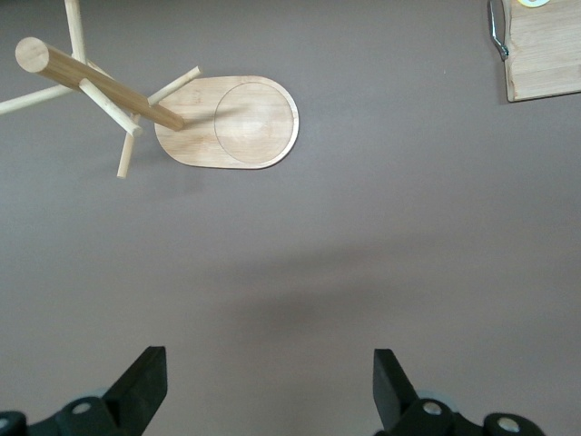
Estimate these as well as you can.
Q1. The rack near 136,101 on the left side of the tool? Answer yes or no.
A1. yes

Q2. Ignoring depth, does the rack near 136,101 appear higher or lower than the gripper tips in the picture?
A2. higher

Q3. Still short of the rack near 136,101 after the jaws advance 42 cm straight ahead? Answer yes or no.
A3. no

